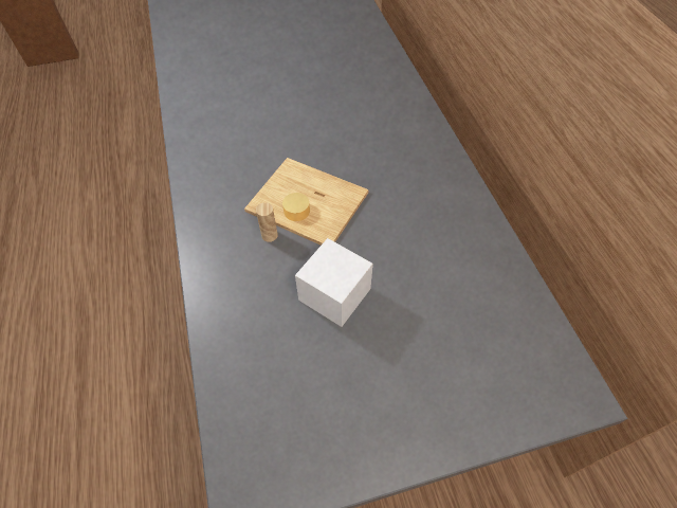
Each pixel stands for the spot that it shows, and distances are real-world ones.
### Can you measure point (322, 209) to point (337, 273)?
20.6 cm

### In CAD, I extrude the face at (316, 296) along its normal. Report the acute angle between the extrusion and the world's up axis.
90°

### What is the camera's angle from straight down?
34°

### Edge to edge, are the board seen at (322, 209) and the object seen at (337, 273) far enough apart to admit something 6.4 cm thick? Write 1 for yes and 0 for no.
0

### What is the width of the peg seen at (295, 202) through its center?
5.0 cm

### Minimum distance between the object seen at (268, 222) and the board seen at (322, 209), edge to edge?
1.1 cm

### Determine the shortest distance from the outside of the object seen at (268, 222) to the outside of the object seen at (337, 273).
11.3 cm

